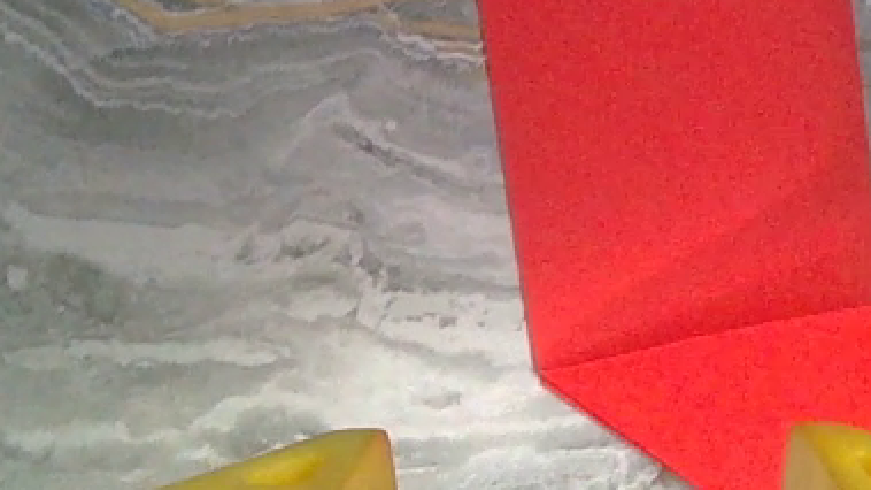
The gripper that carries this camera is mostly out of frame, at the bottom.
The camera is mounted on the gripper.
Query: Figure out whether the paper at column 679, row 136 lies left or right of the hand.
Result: I'm going with right.
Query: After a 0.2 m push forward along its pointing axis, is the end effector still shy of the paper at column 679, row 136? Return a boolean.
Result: false
